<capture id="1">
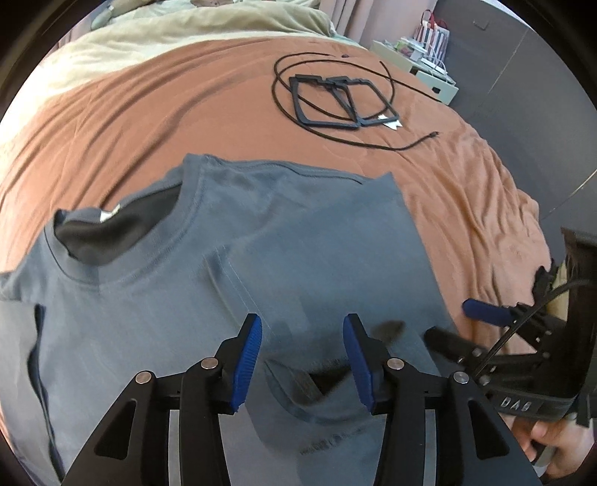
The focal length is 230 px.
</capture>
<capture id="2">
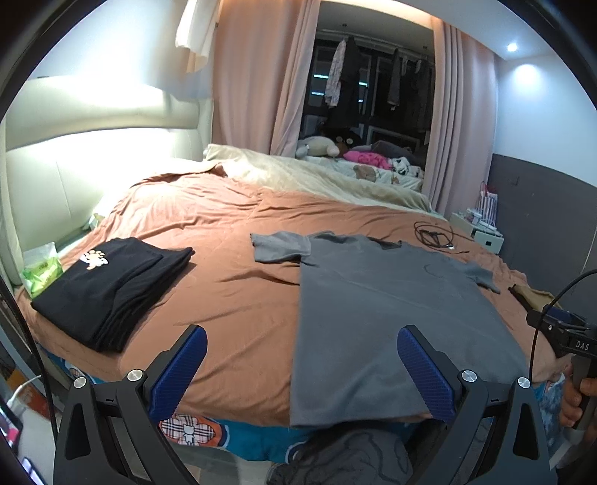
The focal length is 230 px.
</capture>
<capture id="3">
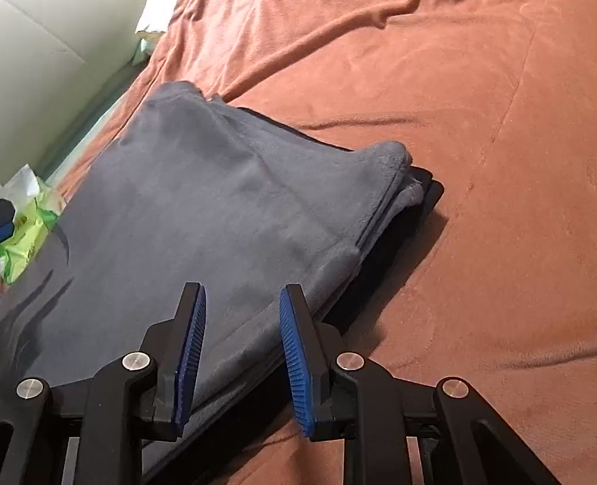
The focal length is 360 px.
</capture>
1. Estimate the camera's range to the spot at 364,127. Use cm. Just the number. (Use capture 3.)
29.3
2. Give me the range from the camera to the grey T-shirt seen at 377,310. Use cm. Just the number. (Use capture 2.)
37.9
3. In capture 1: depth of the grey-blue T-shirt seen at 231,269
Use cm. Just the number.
15.4
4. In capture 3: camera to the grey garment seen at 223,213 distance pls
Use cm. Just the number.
22.5
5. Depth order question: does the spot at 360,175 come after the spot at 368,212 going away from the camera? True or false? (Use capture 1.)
true
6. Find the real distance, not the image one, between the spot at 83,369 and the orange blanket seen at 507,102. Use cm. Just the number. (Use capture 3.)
36.5
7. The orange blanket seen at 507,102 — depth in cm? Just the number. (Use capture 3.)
25.2
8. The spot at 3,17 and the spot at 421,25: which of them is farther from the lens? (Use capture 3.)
spot at 3,17
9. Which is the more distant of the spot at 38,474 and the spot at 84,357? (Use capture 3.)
spot at 84,357
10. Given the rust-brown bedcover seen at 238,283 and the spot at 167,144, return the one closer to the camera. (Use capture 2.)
rust-brown bedcover seen at 238,283
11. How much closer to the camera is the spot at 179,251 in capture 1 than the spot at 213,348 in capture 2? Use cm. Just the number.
14.9
